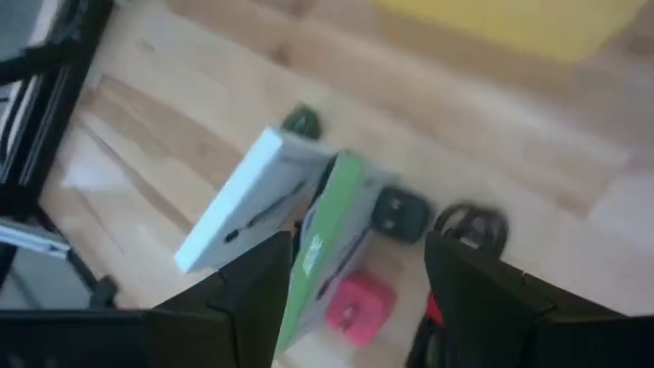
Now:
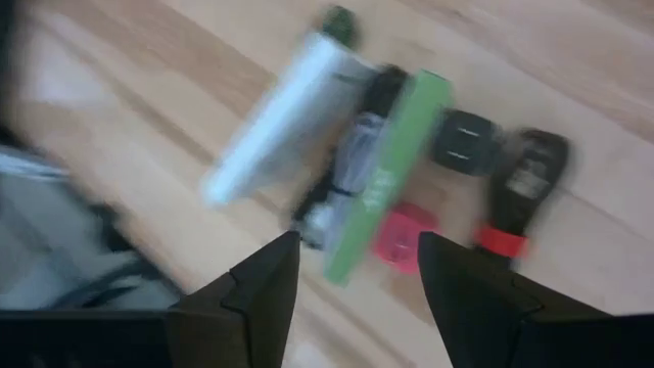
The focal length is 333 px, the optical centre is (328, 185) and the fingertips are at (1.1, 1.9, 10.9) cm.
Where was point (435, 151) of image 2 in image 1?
[377, 222]
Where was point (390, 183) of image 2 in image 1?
[320, 247]
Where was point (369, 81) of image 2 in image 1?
[324, 165]
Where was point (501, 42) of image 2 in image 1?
[437, 133]
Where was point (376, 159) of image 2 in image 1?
[313, 227]
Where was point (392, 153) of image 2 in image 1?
[322, 221]
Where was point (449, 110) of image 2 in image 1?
[388, 186]
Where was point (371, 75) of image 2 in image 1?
[325, 160]
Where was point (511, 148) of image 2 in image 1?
[450, 218]
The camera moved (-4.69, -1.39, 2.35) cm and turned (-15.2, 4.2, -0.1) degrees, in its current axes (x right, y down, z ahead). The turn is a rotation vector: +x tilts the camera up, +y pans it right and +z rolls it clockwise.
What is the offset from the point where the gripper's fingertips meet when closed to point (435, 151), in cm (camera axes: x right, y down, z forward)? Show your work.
In image 1: (377, 222)
Lens distortion: small
With the camera's turn undone = (377, 222) rotated by (15.2, -4.2, 0.1) degrees = (352, 133)
Disparity in x = 352 − 435 = -83 px
Pixels from centre = 352 − 328 = 24 px
Depth = (focal length × move right − pixels from centre × move ahead) / disparity = (333 × (-4.69) − 24 × 2.35) / (-83) = (-1561.77 − 56.4) / (-83) = -1618.17 / (-83) = 19.5 cm
Right of the camera = (x − centre x) × depth / focal length = (435 − 328) × 19.5 / 333 = 6.3 cm
Down from the camera = (y − centre y) × depth / focal length = (151 − 185) × 19.5 / 333 = -2.0 cm
From the fingertips = (right, down, depth) − fingertips = (6.3, -2.0, 19.5) − (1.1, 1.9, 10.9) = (5.2, -3.9, 8.6) cm
Would closing now pinch that exact spot? no
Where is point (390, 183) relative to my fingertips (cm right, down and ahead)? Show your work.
In image 1: (320, 247)
Lens distortion: small
With the camera's turn undone = (320, 247) rotated by (15.2, -4.2, 0.1) degrees = (296, 158)
Disparity in x = 296 − 390 = -94 px
Pixels from centre = 296 − 328 = -32 px
Depth = (focal length × move right − pixels from centre × move ahead) / disparity = (333 × (-4.69) − (-32) × 2.35) / (-94) = (-1561.77 − (-75.2)) / (-94) = -1486.57 / (-94) = 15.8 cm
Right of the camera = (x − centre x) × depth / focal length = (390 − 328) × 15.8 / 333 = 2.9 cm
Down from the camera = (y − centre y) × depth / focal length = (183 − 185) × 15.8 / 333 = -0.1 cm
From the fingertips = (right, down, depth) − fingertips = (2.9, -0.1, 15.8) − (1.1, 1.9, 10.9) = (1.8, -2.0, 4.9) cm
Would closing now pinch that exact spot? no
